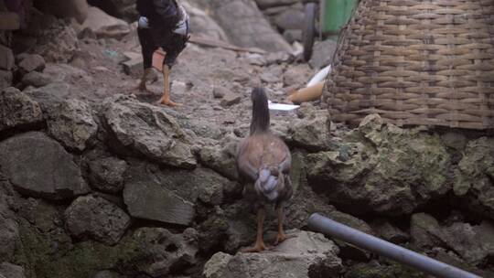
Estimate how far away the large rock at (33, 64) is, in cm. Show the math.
Endpoints: (17, 63), (45, 63)
Real span ≈ 21.9 cm
Apparent span = 45 - 17 = 28 px
Focal length ≈ 730 px
Depth = focal length × real span / apparent span = 730 × 21.9 / 28 = 571.0 cm
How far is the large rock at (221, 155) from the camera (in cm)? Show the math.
Endpoints: (229, 136), (229, 178)
Real span ≈ 28.1 cm
Apparent span = 178 - 136 = 42 px
Depth = focal length × real span / apparent span = 730 × 28.1 / 42 = 488.4 cm
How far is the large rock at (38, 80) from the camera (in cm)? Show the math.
Endpoints: (21, 78), (52, 80)
Real span ≈ 23.2 cm
Apparent span = √((52 - 21)² + (80 - 78)²) = 31 px
Depth = focal length × real span / apparent span = 730 × 23.2 / 31 = 546.3 cm
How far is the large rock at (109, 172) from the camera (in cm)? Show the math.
Endpoints: (86, 166), (127, 166)
Real span ≈ 26.9 cm
Apparent span = 127 - 86 = 41 px
Depth = focal length × real span / apparent span = 730 × 26.9 / 41 = 479.0 cm
